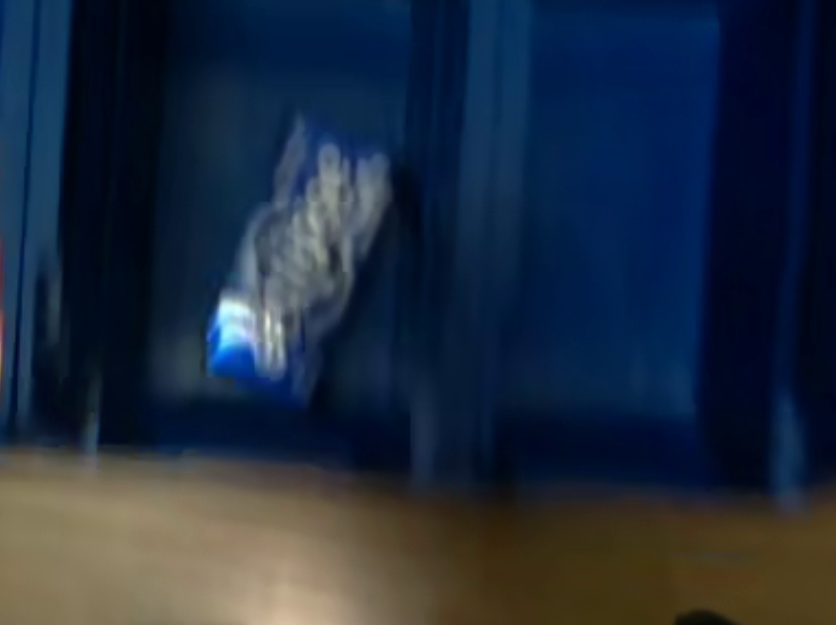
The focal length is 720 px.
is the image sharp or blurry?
Blurry, with motion smear
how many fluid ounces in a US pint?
16 fluid ounces
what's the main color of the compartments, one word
Blue
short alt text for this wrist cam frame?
Shiny wrapped item in blue bin
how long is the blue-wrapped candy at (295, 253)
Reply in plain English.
Tip to tip, the blue-wrapped candy at (295, 253) measures about 7.5cm.
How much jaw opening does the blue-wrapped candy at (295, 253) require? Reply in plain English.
In reality, the blue-wrapped candy at (295, 253) is 3.6cm wide.
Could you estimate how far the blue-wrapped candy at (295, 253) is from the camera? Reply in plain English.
The camera depth at the blue-wrapped candy at (295, 253) is 21.0cm.
